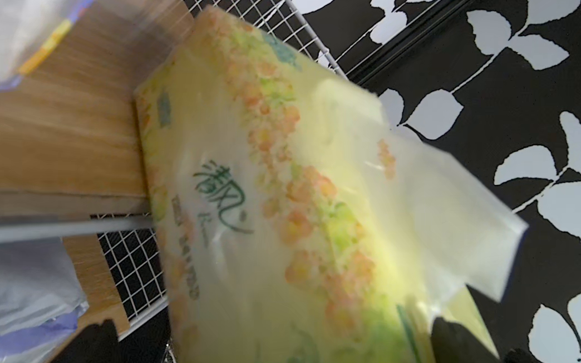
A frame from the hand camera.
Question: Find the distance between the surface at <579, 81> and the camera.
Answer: about 59.2 cm

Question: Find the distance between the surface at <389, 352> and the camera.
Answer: about 8.5 cm

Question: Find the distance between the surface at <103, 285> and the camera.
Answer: about 28.7 cm

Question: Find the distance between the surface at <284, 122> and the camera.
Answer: about 10.1 cm

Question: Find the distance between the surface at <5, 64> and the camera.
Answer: about 6.9 cm

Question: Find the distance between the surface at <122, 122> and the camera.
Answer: about 11.9 cm

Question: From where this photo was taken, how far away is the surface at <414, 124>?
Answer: about 68.6 cm

